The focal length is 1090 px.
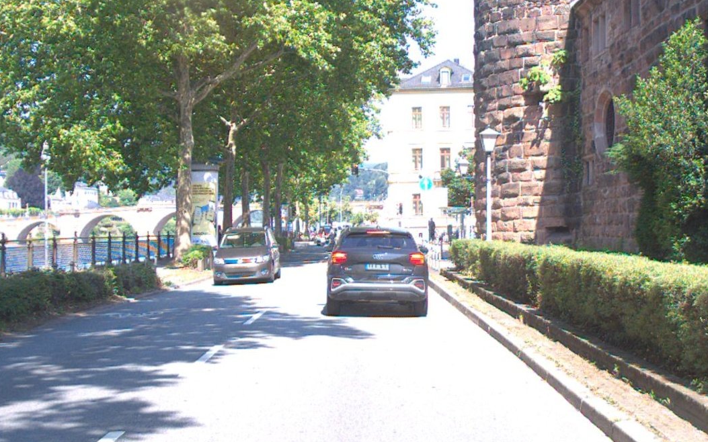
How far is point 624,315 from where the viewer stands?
427 inches

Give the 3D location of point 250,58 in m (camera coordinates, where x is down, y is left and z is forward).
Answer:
(-6.13, 4.09, 43.23)

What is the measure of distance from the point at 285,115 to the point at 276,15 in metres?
25.4

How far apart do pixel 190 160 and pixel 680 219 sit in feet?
77.5

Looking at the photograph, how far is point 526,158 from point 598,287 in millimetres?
27715

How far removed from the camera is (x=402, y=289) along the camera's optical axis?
18.1 meters

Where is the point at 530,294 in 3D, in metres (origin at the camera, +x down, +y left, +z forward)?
(1.11, -2.79, 17.03)

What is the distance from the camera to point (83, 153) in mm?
37433

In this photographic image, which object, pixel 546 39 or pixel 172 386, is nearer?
pixel 172 386

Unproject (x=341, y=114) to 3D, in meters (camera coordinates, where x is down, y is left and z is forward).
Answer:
(-6.49, 0.81, 69.57)

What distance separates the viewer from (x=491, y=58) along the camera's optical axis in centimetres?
4008

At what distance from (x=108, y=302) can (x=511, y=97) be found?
64.9 feet

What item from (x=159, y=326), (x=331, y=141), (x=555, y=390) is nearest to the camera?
(x=555, y=390)

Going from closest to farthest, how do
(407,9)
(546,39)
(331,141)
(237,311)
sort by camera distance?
1. (237,311)
2. (546,39)
3. (407,9)
4. (331,141)

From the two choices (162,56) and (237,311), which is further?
(162,56)

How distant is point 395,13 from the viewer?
141 ft

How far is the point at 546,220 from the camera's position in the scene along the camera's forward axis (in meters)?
38.4

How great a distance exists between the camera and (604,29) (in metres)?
35.2

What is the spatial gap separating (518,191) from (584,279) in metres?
27.2

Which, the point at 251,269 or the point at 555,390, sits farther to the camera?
the point at 251,269

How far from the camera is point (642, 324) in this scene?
32.2 feet

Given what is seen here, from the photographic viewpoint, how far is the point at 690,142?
20378 mm

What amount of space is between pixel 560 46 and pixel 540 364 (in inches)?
1114
